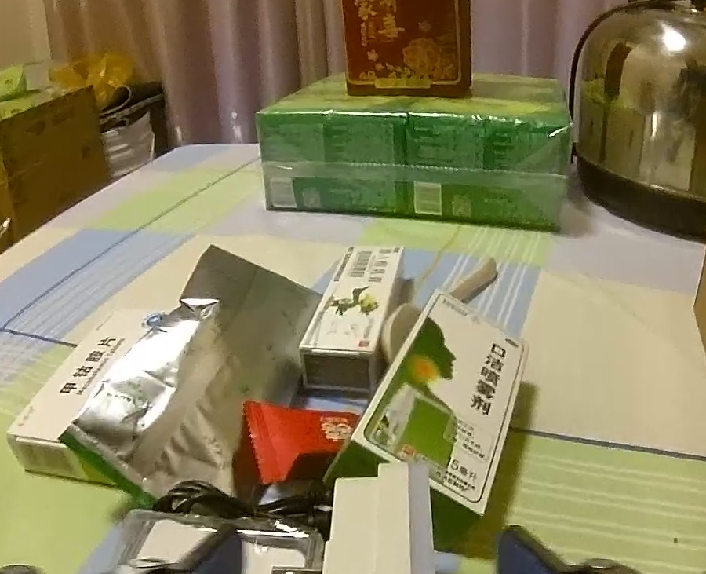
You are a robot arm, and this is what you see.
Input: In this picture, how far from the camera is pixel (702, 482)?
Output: 225 mm.
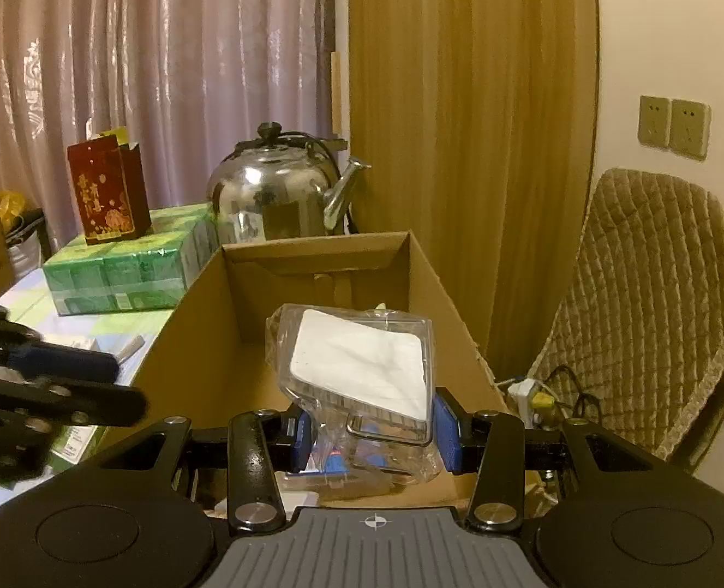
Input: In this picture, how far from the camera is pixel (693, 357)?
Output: 409 mm.
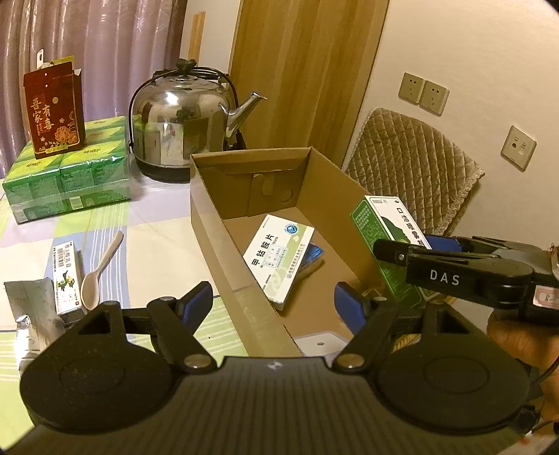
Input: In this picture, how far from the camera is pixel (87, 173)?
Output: 357 mm.
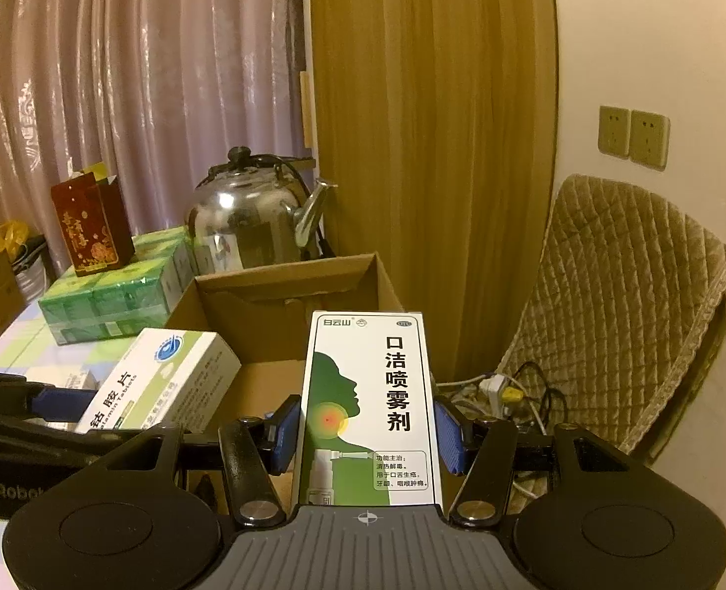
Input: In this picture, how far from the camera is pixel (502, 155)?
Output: 690 mm.
